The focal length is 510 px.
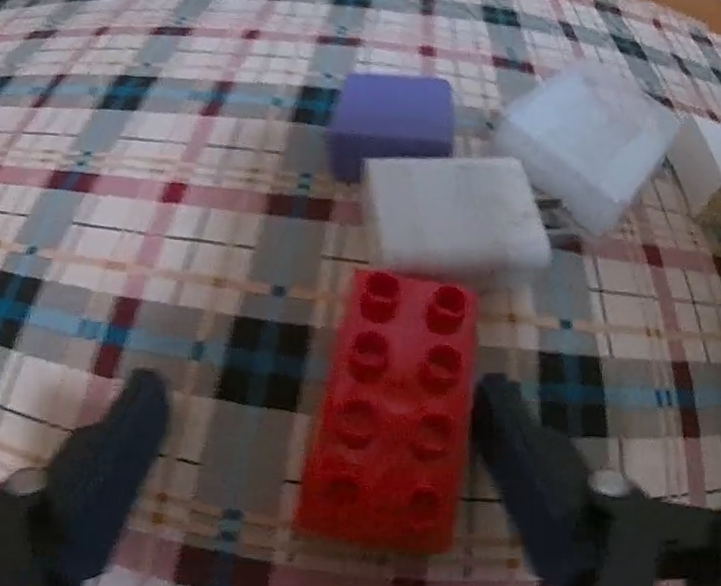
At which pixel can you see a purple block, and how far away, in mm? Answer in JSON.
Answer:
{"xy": [392, 120], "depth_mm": 153}

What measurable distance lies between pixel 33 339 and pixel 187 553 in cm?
7.5

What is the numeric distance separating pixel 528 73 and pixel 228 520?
0.22 metres

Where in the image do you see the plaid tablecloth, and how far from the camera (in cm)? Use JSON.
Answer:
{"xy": [0, 178], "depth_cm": 15.5}

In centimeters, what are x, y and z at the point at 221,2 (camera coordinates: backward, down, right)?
(-23.7, -15.7, -7.4)

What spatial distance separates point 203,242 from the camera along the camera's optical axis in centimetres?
14.8

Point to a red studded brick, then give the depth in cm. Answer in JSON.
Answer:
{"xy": [392, 413], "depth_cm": 10.4}

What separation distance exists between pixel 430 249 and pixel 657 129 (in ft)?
0.43

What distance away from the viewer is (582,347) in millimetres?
139

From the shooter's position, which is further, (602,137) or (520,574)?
(602,137)

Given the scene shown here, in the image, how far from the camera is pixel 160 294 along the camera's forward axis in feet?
0.45

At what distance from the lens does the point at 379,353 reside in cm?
11.1

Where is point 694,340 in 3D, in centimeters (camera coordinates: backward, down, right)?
(-14.3, 1.8, 11.2)

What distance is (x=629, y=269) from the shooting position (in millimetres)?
157

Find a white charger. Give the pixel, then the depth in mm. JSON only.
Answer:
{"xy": [454, 212], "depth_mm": 132}

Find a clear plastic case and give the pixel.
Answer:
[583, 146]

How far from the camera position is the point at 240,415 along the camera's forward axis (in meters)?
0.12

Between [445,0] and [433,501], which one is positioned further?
[445,0]

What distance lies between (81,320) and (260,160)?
0.08 metres

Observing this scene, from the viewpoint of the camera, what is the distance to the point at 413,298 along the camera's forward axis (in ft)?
0.39

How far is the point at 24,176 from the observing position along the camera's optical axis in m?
0.16

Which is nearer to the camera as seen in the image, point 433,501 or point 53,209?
point 433,501
